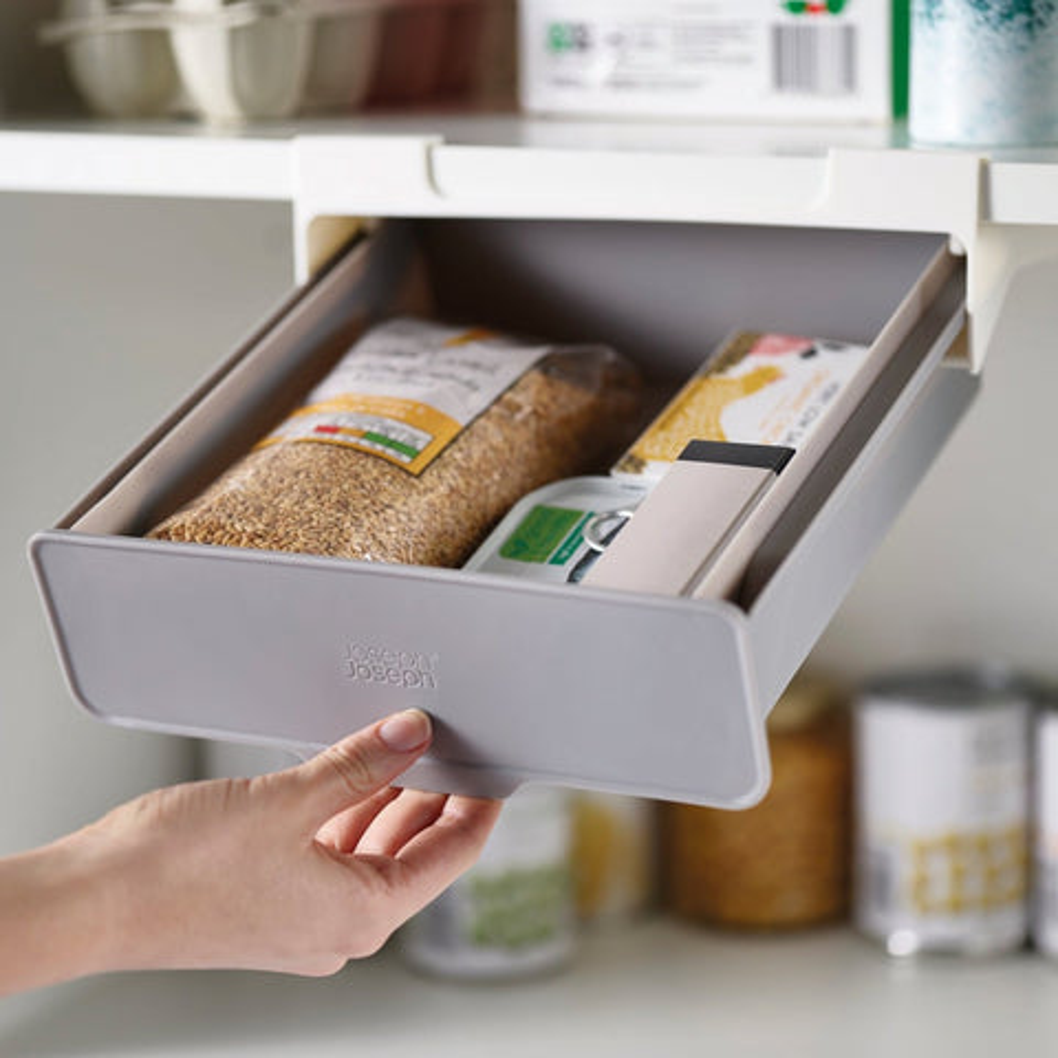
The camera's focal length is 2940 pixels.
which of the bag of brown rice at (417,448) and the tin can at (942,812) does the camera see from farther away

the tin can

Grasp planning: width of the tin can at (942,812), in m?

about 0.078 m

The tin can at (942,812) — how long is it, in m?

about 0.129 m

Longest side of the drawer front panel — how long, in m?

about 0.213 m

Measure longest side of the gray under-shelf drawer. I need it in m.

about 0.295 m

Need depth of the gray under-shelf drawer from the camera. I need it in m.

about 0.864 m

